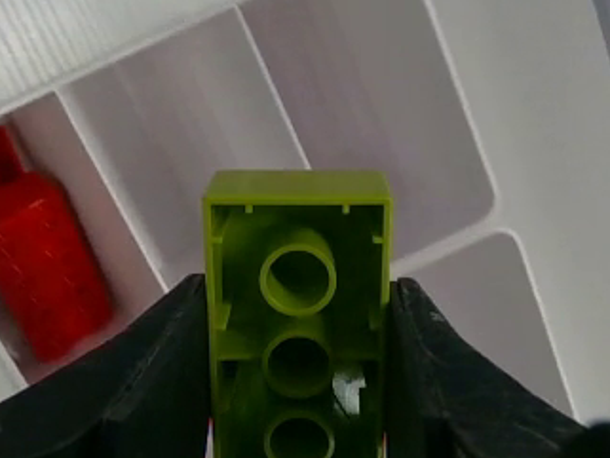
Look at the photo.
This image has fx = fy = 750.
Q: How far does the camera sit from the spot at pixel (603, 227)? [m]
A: 0.483
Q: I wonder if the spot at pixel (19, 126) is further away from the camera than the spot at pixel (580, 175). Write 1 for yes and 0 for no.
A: 0
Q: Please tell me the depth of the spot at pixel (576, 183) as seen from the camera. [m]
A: 0.465
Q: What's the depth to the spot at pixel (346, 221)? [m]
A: 0.133
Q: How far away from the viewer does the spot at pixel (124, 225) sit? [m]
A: 0.221
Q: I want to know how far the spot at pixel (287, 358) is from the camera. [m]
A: 0.136
